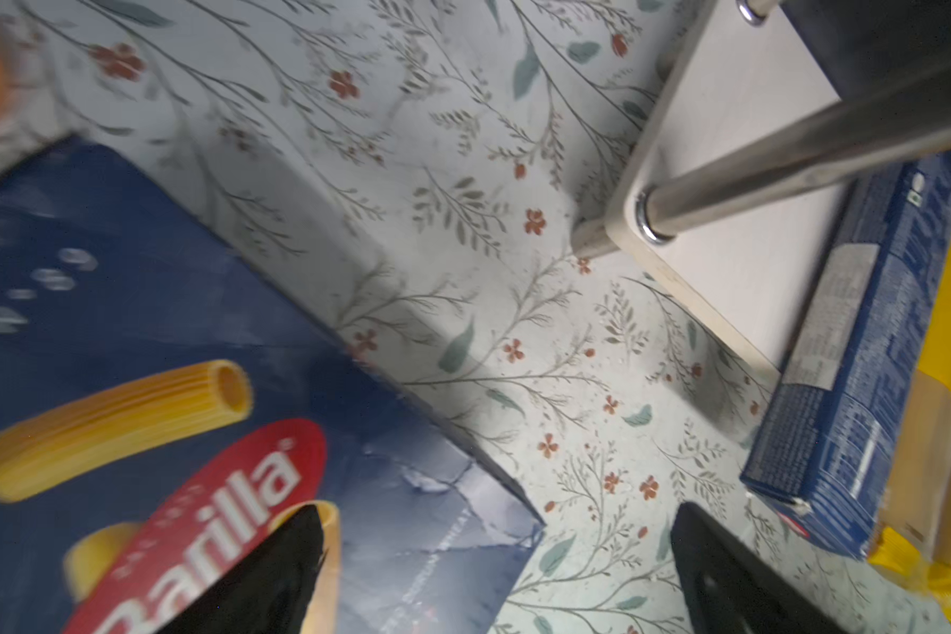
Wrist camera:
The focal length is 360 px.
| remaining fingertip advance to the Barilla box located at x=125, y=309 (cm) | 2.6 |
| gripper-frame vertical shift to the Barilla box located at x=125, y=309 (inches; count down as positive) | -1.8 |
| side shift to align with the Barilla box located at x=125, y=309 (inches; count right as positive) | -4.0 |
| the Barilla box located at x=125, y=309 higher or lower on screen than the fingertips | higher |
